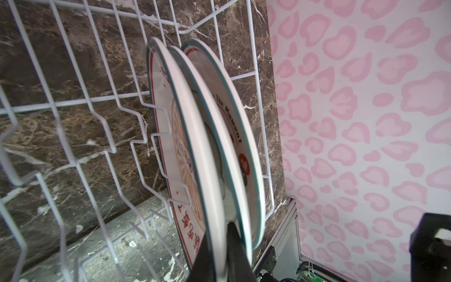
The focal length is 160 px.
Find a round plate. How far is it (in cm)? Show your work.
Pixel: (234, 118)
Edges: (199, 40), (264, 223)
Size in pixels = √((264 - 199)² + (223 - 40)²) = 194 px
Real size ≈ 11.7 cm
Depth = focal length · real size / size in pixels = 160 · 11.7 / 194 = 9.6 cm
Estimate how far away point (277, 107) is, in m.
0.588
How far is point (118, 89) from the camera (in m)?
0.195
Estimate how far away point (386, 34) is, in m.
0.364
